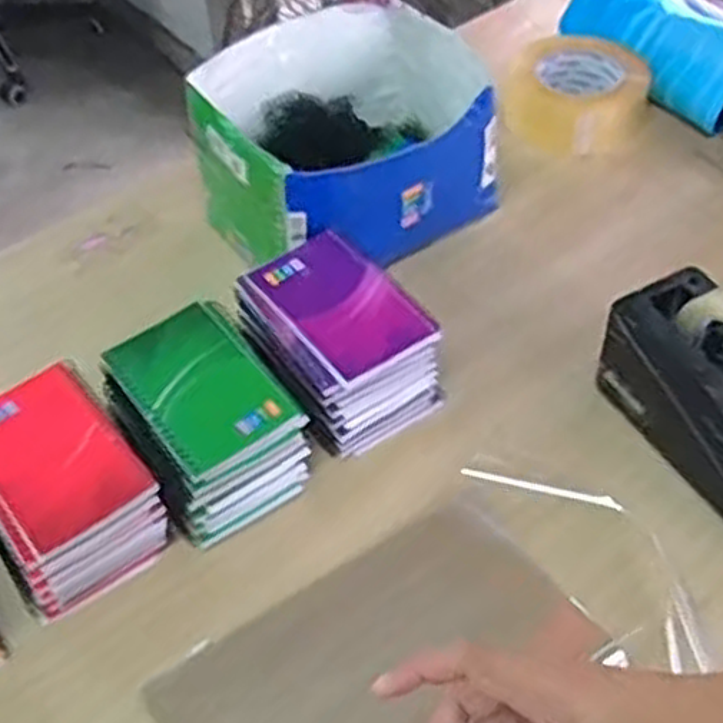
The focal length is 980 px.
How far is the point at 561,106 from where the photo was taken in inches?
38.89

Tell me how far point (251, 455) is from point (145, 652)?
5.75 inches

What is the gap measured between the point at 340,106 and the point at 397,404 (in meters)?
0.354

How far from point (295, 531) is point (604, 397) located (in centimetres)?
26.4

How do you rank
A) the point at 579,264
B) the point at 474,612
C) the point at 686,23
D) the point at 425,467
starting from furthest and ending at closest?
the point at 686,23, the point at 579,264, the point at 425,467, the point at 474,612

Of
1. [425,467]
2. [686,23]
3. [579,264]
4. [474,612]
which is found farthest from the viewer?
[686,23]

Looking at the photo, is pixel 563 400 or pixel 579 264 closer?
pixel 563 400

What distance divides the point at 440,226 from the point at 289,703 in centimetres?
42.0

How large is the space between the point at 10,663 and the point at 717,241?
68.9 cm

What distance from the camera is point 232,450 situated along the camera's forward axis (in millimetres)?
666

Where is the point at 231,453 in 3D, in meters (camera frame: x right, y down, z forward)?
(-0.088, 0.062, 0.665)

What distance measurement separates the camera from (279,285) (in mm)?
759

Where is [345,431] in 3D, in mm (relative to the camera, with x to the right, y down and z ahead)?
(-12, 52, 730)

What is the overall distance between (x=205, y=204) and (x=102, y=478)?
0.365 m

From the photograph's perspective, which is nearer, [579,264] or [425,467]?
[425,467]

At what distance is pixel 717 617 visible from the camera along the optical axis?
643 millimetres

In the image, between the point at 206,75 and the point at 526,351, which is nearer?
the point at 526,351

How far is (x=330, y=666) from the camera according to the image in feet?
2.142

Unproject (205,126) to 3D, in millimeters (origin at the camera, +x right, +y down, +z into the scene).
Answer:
(-133, -199, 824)

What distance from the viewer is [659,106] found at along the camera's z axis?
3.400 ft

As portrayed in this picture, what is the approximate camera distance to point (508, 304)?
2.801ft

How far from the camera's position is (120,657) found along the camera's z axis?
2.153 ft

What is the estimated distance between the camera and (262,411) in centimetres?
67.8
